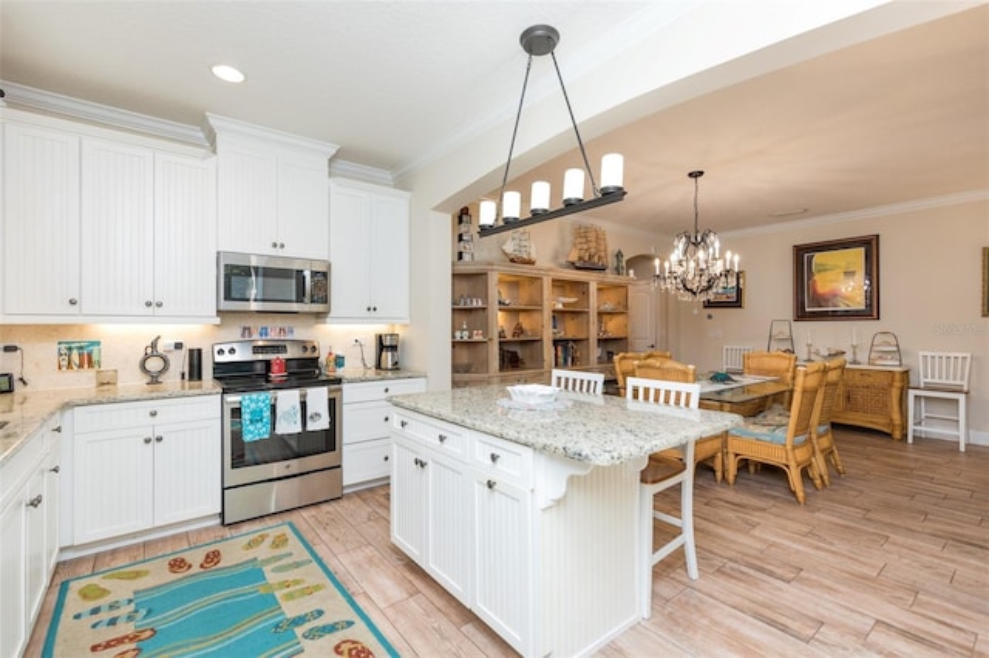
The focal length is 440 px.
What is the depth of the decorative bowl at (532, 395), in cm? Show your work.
Endpoints: (507, 392), (558, 392)
True span ≈ 23.8 cm
Apparent span = 558 - 507 = 51 px
Depth = focal length × true span / apparent span = 440 × 23.8 / 51 = 205.3 cm
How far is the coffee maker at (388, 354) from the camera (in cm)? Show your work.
Endpoints: (387, 333), (386, 370)
True span ≈ 33.5 cm
Apparent span = √((387 - 386)² + (370 - 333)²) = 37 px
Depth = focal length × true span / apparent span = 440 × 33.5 / 37 = 398.4 cm
